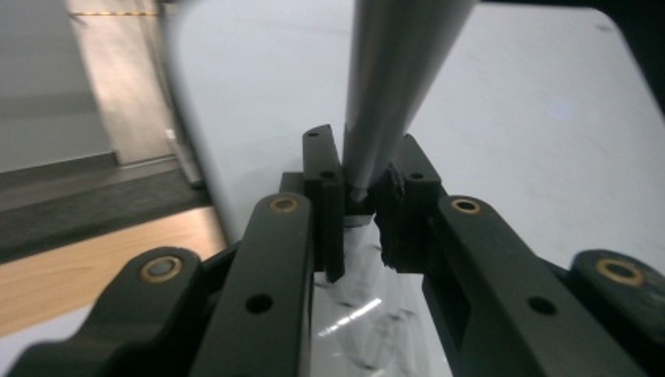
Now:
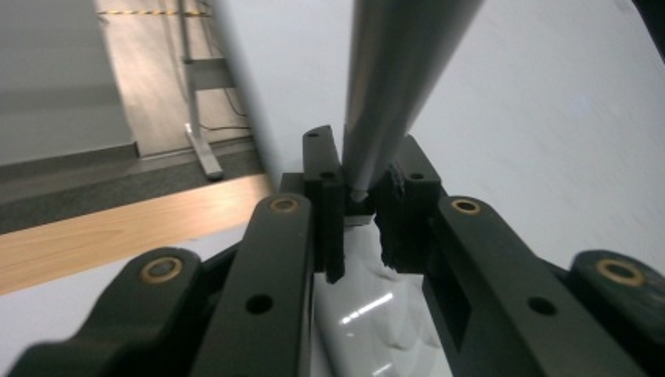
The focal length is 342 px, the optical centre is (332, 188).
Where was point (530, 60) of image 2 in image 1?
[517, 96]
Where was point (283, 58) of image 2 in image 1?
[251, 123]
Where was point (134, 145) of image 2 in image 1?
[112, 154]
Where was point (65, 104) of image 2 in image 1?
[38, 113]
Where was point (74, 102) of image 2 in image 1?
[48, 111]
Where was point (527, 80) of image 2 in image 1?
[514, 119]
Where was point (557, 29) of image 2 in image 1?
[542, 58]
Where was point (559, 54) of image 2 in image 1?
[544, 86]
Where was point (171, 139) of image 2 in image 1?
[152, 146]
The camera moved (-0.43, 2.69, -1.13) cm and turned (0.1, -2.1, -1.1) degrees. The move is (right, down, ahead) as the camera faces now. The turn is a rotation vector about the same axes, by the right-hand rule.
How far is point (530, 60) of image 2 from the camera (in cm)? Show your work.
In image 1: (517, 96)
Lens distortion: small
Without the rotation = (517, 96) rotated by (-0.1, 2.1, 1.1) degrees = (535, 98)
Parallax in y = 98 - 60 = 38 px
Pixels from centre = 98 - 188 = -90 px
Depth = (focal length · move down - pixels from centre · move ahead) / parallax = (342 · 2.69 - (-90) · (-1.13)) / 38 = (919.98 - 101.7) / 38 = 818.28 / 38 = 21.5 cm
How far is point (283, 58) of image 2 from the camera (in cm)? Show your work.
In image 1: (251, 123)
Lens distortion: small
Without the rotation = (251, 123) rotated by (-0.1, 2.1, 1.1) degrees = (265, 123)
Parallax in y = 123 - 58 = 65 px
Pixels from centre = 123 - 188 = -65 px
Depth = (focal length · move down - pixels from centre · move ahead) / parallax = (342 · 2.69 - (-65) · (-1.13)) / 65 = (919.98 - 73.45) / 65 = 846.53 / 65 = 13.0 cm
